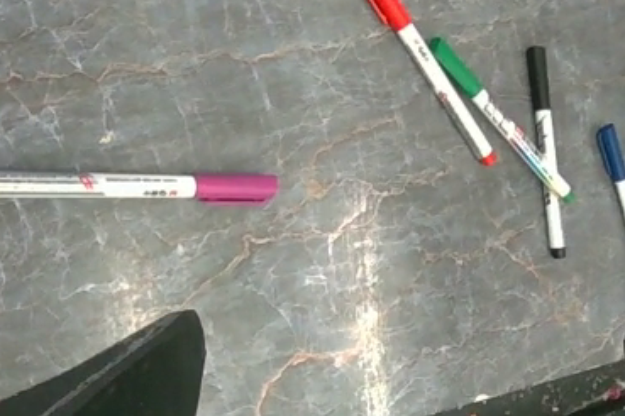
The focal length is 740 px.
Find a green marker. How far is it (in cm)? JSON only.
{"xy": [449, 60], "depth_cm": 42.9}
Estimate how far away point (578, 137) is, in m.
0.519
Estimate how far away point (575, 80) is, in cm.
51.8
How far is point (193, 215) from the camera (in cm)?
34.3
